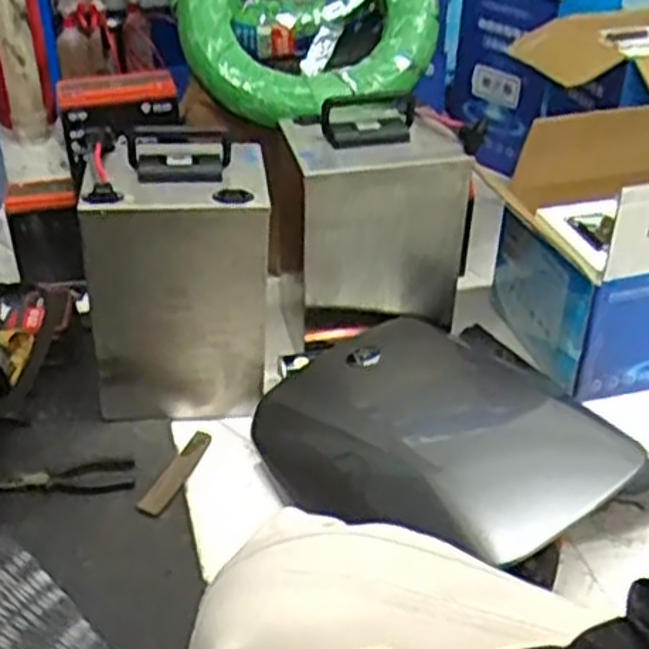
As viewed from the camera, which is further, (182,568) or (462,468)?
(462,468)

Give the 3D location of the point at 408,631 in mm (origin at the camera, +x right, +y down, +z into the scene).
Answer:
(37, 135, 390)

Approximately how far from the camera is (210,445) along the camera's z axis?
1130 millimetres

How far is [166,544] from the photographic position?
1.000 metres

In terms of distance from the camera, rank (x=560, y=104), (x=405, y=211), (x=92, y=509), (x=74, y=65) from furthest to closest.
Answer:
1. (x=74, y=65)
2. (x=560, y=104)
3. (x=405, y=211)
4. (x=92, y=509)

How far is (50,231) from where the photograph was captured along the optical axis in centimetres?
134.4

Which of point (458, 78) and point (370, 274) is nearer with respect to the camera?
point (370, 274)

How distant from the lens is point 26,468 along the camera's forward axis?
43.17 inches

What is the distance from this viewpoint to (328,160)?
3.545 feet

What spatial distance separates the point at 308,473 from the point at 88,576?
12.42 inches

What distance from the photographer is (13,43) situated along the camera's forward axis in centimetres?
165.1

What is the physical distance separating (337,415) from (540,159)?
1.559 ft

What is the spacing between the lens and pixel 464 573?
1.398 ft

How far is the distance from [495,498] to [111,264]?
54.9cm

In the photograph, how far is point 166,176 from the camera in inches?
40.12

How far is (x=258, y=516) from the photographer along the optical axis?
107.5cm

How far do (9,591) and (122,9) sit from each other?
1.820m

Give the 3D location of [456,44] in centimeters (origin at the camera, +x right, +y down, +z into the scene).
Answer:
(23.2, -49.2, 158.7)

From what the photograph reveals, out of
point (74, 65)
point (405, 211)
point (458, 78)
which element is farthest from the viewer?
point (74, 65)

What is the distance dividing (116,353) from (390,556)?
2.506 feet

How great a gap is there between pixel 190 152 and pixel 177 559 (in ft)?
1.563

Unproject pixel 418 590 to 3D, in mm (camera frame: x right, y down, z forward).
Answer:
(43, 121, 404)

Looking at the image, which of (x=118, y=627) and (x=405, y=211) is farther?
(x=405, y=211)
